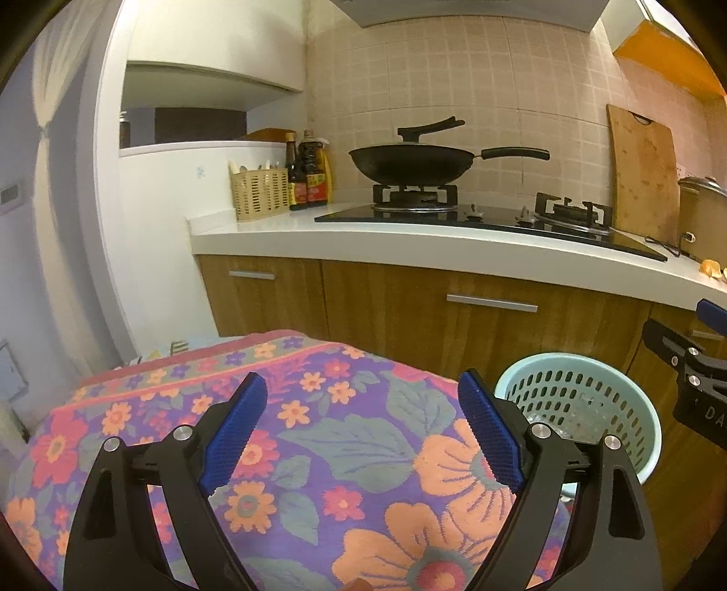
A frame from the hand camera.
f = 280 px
### Estimate the distance between the camera and the spot at pixel (x=275, y=160).
Options: 0.541m | 1.342m | 0.344m | 0.852m
0.852m

### If you measured straight from the spot at pixel (x=422, y=257) to the spot at pixel (x=492, y=442) with a ruler, what would you get?
Options: 0.650m | 0.342m
0.342m

### Which of these two is further from the camera: the spot at pixel (x=527, y=235), the spot at pixel (x=380, y=402)?
Options: the spot at pixel (x=380, y=402) | the spot at pixel (x=527, y=235)
the spot at pixel (x=527, y=235)

### Next: depth of the spot at pixel (x=422, y=257) minus depth of the spot at pixel (x=492, y=442).
Options: 0.612m | 0.321m | 1.168m | 2.227m
0.321m

### What depth does the camera see the spot at pixel (x=544, y=167) at?
Options: 1.456m | 0.695m | 2.107m | 1.006m
0.695m

### Please tell me the depth of the spot at pixel (x=500, y=139) as seen from the camera.
Options: 0.721m | 0.496m
0.721m

### Distance, the spot at pixel (x=544, y=167) to the spot at pixel (x=275, y=160)?
Options: 3.065m | 1.671m | 0.911m | 0.496m
0.911m

### How far would I have to move to get from the spot at pixel (x=380, y=402) to the spot at pixel (x=527, y=235) in a straight line?
Options: 0.214m | 0.343m
0.343m

